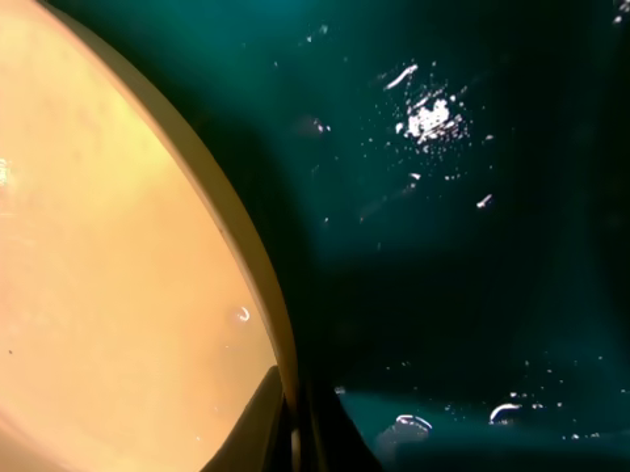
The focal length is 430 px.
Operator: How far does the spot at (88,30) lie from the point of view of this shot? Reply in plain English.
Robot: It's about 0.087 m away.
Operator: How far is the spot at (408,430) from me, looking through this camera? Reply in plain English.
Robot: It's roughly 0.101 m from the lens.
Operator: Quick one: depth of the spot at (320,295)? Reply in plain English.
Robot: The camera is 0.093 m from the spot at (320,295).
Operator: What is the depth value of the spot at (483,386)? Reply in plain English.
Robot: Looks like 0.090 m.
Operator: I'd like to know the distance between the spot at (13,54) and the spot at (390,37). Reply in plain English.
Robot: Looks like 0.085 m.
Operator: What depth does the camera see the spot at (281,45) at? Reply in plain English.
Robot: Around 0.080 m.
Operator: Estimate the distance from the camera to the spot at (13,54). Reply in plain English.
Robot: 0.093 m from the camera.
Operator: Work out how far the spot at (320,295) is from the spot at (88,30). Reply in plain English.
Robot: They're about 0.075 m apart.
